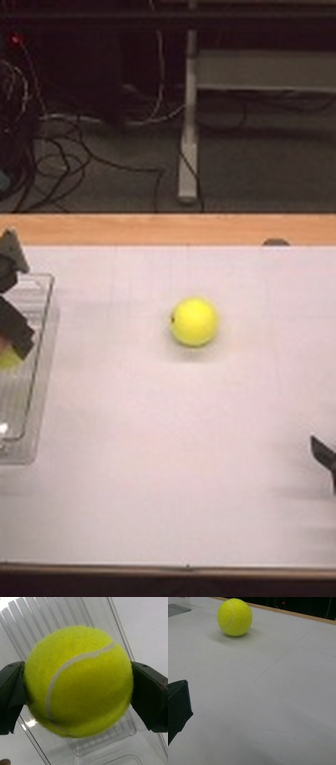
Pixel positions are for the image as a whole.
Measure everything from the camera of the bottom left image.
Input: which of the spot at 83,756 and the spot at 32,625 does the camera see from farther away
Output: spot at 83,756
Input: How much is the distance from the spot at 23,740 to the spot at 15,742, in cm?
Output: 1.2
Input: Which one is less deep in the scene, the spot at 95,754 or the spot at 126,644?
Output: spot at 126,644
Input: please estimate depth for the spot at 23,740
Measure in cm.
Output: 19.9
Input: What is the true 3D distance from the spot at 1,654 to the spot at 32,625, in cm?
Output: 4.9
